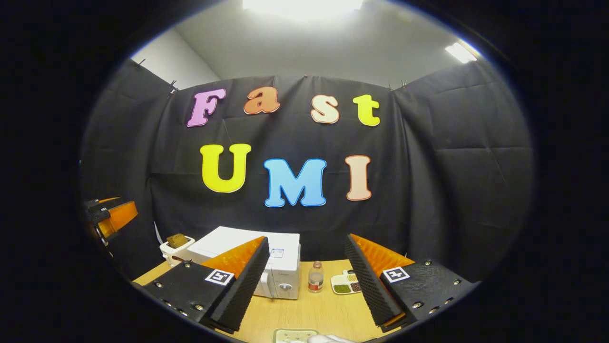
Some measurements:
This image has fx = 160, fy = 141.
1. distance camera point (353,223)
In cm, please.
Somewhere near 88.5 centimetres.
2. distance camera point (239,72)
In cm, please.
Somewhere near 129.6 centimetres.
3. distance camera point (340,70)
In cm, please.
Somewhere near 99.6 centimetres.
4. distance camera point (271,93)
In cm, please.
Somewhere near 86.6 centimetres.
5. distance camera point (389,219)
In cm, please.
Somewhere near 89.2 centimetres.
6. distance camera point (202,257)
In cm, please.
Somewhere near 35.8 centimetres.
